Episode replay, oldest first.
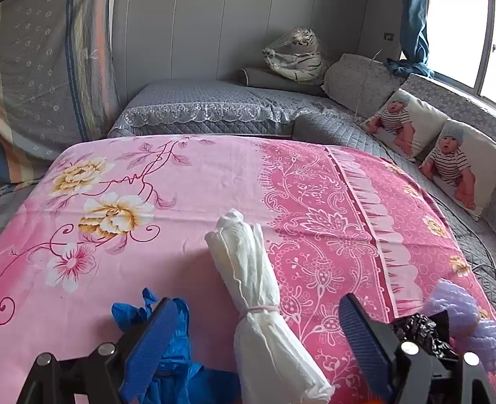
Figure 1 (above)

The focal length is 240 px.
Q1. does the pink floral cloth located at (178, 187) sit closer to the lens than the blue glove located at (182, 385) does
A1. no

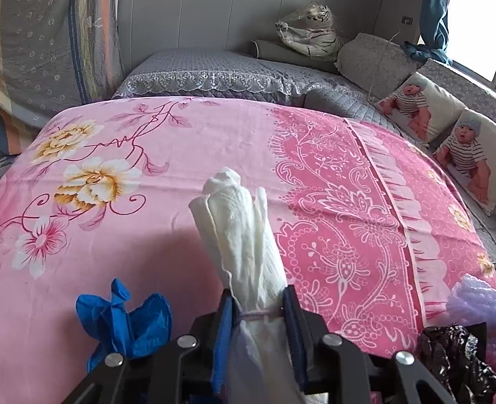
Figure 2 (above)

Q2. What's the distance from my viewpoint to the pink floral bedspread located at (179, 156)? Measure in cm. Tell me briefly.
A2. 24.2 centimeters.

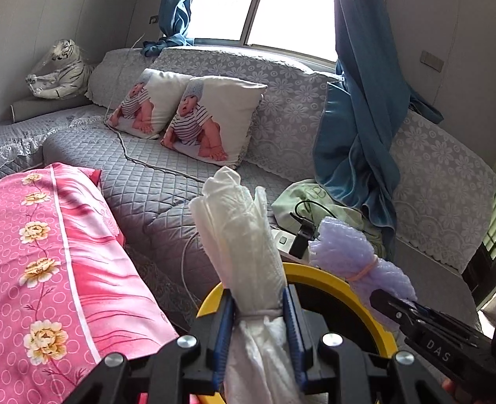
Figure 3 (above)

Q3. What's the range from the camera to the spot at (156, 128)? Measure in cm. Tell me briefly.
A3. Looks like 103.8 centimeters.

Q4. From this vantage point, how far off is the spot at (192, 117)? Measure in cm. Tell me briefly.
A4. The depth is 92.2 centimeters.

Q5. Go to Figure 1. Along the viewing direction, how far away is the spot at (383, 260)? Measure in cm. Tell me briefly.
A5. Around 23.4 centimeters.

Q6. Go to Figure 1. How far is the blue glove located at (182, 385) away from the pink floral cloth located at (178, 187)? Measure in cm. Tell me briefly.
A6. About 23.9 centimeters apart.

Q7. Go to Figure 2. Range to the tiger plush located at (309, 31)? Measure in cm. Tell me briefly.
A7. The tiger plush located at (309, 31) sits about 153.0 centimeters away.

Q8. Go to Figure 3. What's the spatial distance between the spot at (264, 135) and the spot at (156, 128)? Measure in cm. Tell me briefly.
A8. Close to 49.7 centimeters.

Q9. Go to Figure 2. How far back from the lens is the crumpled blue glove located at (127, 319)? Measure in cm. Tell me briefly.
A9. 9.9 centimeters.

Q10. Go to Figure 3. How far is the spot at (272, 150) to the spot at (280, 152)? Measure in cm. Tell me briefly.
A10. Looks like 3.6 centimeters.

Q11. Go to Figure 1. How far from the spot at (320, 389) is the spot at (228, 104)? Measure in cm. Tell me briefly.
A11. Close to 127.1 centimeters.

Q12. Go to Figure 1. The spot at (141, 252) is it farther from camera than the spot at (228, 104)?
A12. no

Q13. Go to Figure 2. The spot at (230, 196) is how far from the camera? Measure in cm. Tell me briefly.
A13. Somewhere near 13.6 centimeters.

